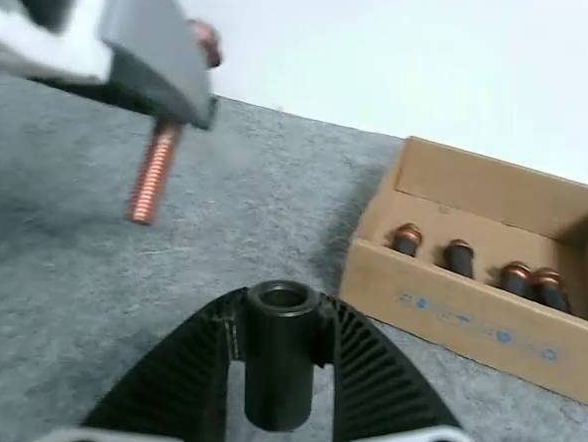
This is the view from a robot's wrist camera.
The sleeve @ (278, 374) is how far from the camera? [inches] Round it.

Its depth is about 4 inches.

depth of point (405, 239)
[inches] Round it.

12 inches.

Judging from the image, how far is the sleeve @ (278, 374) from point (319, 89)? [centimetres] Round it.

They're about 41 centimetres apart.

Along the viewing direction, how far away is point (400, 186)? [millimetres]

Roughly 382 millimetres from the viewpoint.

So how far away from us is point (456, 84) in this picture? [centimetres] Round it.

I'd estimate 43 centimetres.

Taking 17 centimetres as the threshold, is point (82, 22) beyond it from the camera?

no

